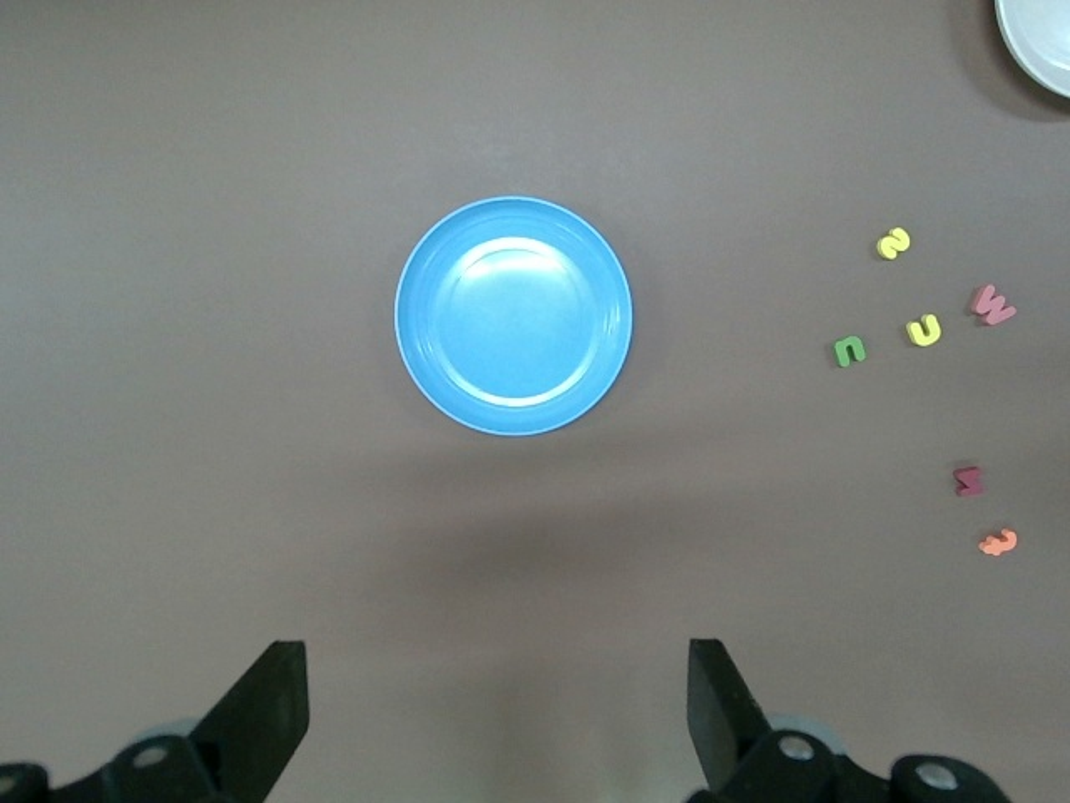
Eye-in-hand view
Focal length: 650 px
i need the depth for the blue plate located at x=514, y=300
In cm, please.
Around 55.3 cm.
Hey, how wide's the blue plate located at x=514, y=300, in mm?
About 197 mm.
